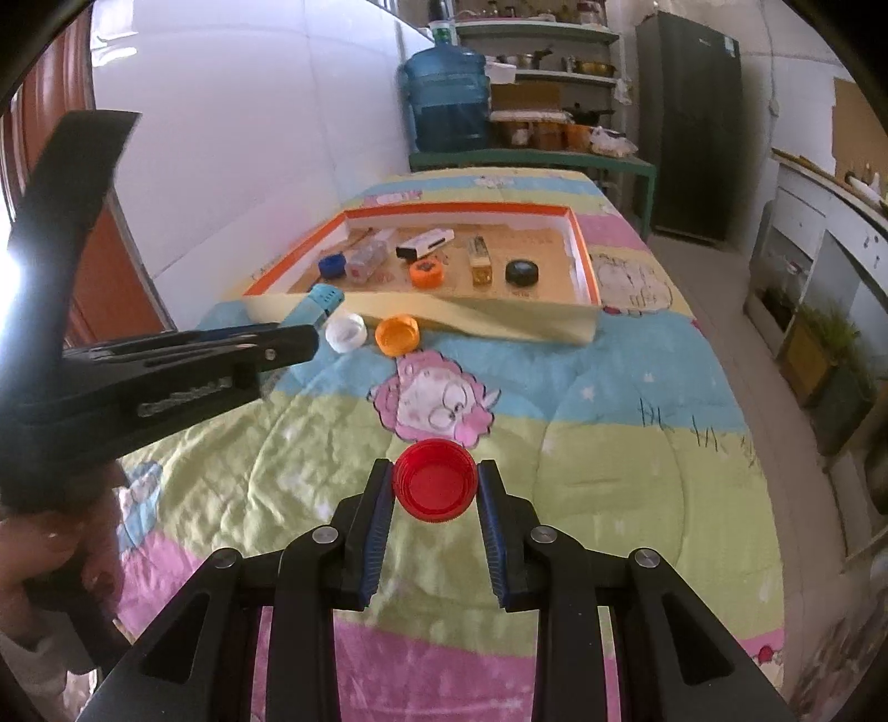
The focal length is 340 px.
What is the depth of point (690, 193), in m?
1.389
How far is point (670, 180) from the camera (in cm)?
138.2
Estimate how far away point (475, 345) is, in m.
0.233
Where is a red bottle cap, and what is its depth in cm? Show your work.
Location: (436, 486)
Opposite edges: (435, 439), (435, 523)
Size in pixels = 523 − 439 = 84 px
Real size ≈ 3.0 cm
Distance from the camera = focal length × real size ÷ size in pixels = 340 × 3.0 ÷ 84 = 12.1 cm
